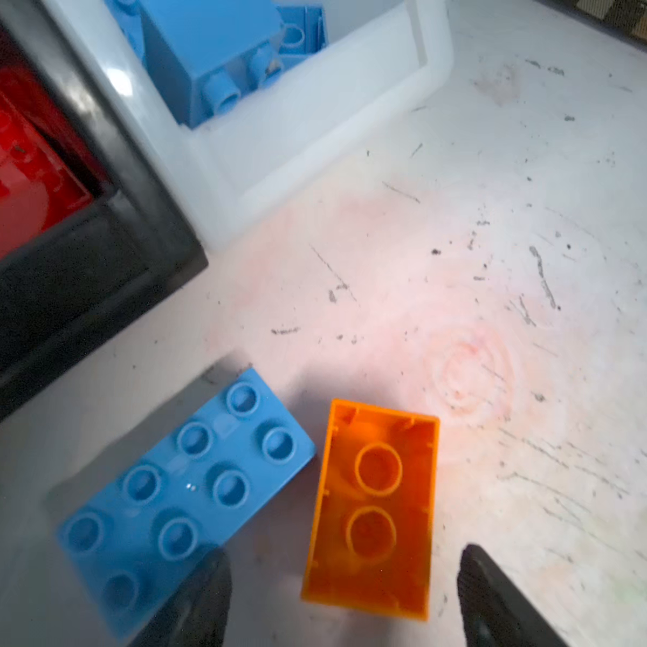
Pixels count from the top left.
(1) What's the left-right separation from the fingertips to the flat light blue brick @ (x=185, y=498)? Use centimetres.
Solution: left: 4
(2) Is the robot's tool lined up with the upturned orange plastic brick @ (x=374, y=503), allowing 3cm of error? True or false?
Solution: true
